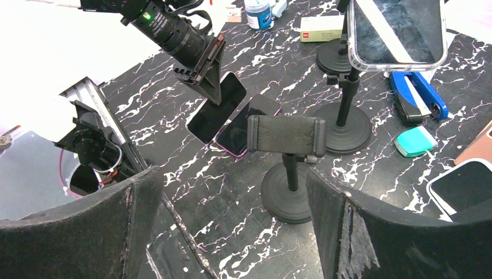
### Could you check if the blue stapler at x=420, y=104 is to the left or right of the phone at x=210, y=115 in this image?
right

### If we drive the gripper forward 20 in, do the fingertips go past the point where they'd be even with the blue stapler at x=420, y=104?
Yes.

